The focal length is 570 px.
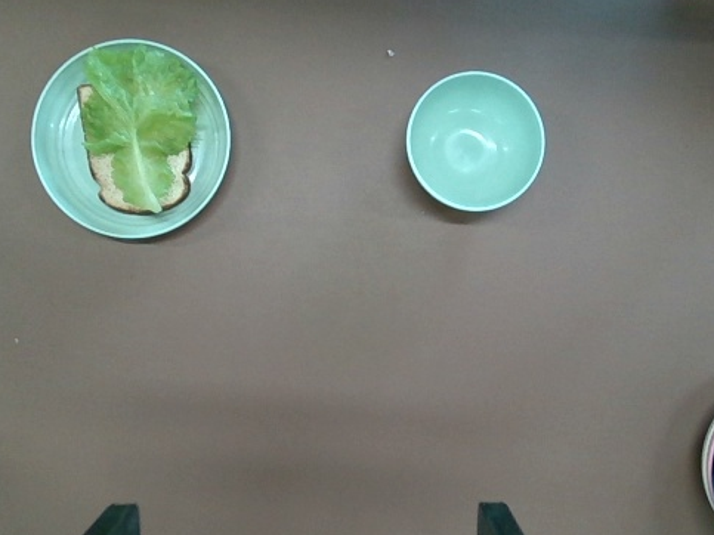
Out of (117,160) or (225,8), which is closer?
(117,160)

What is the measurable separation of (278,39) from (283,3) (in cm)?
3.7

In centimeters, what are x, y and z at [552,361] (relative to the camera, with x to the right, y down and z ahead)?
(20.7, 10.0, 60.8)

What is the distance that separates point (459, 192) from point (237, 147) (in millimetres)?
234

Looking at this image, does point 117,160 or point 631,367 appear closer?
point 117,160

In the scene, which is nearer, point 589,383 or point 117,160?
point 117,160

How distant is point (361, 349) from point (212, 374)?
159 millimetres

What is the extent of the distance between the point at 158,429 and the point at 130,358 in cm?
8.1

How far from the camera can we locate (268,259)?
60.0 centimetres

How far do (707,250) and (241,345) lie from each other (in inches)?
19.93

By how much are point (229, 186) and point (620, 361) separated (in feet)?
1.487

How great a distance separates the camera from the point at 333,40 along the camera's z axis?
1.999ft

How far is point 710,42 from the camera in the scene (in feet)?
2.047

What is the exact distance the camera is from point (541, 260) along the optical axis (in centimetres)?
61.1

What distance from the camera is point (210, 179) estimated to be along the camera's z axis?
23.13 inches

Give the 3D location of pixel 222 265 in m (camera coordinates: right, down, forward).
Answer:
(-0.141, -0.002, 0.598)

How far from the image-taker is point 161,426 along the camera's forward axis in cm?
59.1

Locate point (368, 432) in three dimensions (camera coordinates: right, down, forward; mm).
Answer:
(12, 175, 598)

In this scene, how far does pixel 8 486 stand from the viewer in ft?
1.915

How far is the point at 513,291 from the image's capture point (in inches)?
23.95

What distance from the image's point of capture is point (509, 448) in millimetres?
603
